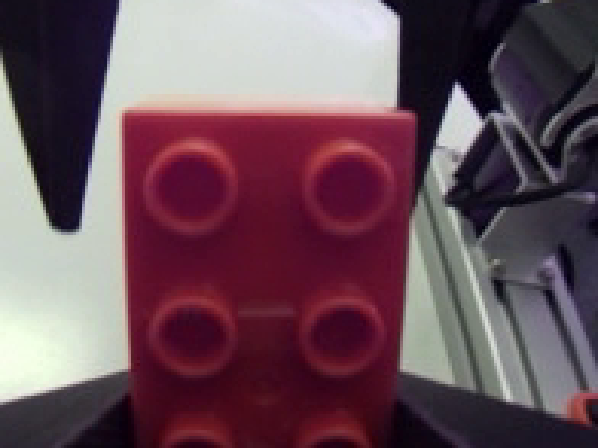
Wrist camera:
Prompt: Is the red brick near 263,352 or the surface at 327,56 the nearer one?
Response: The red brick near 263,352

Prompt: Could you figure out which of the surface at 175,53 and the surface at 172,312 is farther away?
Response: The surface at 175,53

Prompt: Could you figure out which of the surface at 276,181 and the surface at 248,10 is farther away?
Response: The surface at 248,10

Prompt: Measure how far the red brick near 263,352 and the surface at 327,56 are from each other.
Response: ~52.8 cm

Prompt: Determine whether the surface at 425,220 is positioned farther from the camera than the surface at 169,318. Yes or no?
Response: Yes

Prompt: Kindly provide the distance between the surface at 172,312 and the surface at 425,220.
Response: ~38.9 cm

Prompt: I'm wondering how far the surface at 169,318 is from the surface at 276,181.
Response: ~1.9 cm

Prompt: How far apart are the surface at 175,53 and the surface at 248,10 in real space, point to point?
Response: ~11.7 cm

